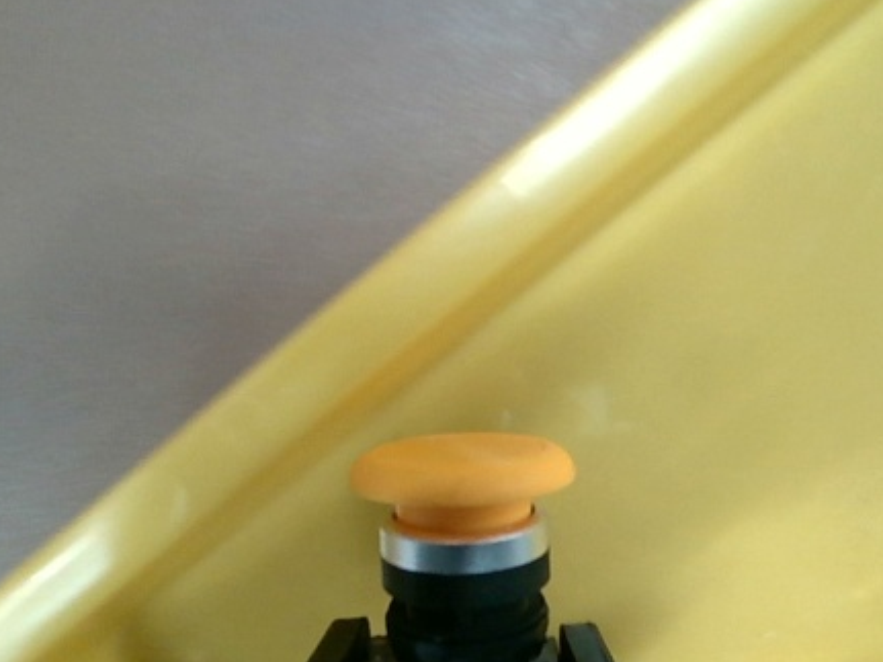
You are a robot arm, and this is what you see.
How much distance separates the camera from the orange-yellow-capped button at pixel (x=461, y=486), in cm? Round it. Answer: 13cm
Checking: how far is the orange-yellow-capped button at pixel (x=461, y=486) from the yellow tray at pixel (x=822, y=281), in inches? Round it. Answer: 4in
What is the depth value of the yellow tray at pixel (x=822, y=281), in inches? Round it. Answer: 7in
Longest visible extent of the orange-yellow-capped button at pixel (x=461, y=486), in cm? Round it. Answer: 4cm
